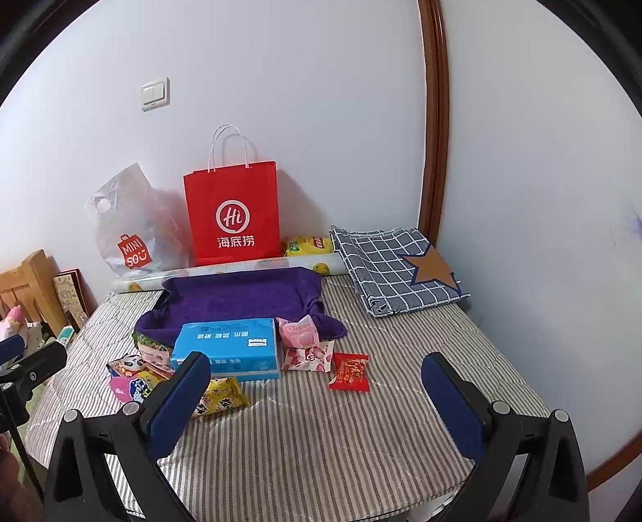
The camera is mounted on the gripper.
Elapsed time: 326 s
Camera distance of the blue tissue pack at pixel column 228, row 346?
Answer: 12.5 inches.
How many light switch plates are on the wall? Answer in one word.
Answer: One
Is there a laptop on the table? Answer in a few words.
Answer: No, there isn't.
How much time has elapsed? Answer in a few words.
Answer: 326 s
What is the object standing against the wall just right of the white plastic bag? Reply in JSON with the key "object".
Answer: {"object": "red paper bag"}
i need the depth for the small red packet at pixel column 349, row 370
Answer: 13.0 inches.
